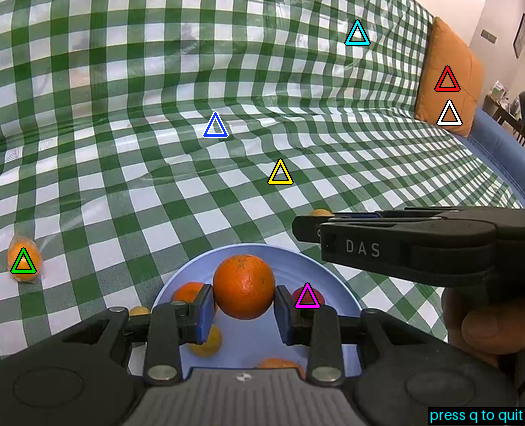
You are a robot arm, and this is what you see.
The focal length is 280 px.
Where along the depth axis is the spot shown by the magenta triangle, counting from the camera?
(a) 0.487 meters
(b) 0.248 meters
b
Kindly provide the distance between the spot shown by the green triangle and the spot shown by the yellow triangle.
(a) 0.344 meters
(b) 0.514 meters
a
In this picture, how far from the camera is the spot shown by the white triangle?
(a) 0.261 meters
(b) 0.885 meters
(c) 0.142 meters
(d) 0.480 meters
b
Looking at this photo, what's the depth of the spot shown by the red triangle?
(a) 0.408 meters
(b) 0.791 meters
b
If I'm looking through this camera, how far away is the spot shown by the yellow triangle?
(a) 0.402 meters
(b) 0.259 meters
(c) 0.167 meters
a
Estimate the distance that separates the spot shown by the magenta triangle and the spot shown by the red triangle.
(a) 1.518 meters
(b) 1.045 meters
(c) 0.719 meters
b
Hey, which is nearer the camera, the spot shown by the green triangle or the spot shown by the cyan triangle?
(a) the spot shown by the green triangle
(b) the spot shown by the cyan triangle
a
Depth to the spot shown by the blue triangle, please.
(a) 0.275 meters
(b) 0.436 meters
b
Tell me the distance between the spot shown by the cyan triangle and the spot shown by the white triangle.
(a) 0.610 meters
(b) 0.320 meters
a
